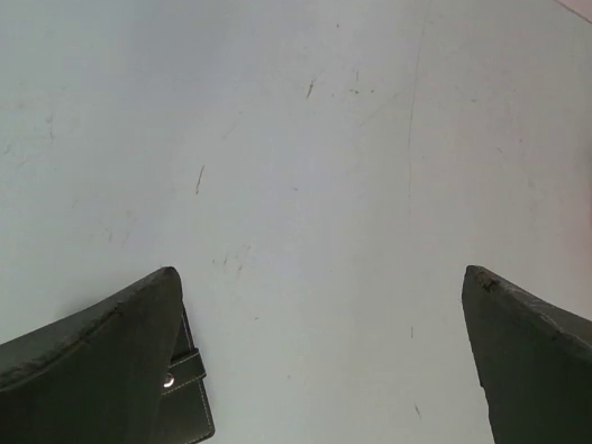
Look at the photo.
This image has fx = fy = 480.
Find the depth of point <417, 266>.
0.467 meters

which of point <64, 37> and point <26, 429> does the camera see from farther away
point <64, 37>

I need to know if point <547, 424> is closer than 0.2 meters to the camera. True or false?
true

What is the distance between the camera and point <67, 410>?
0.086 meters

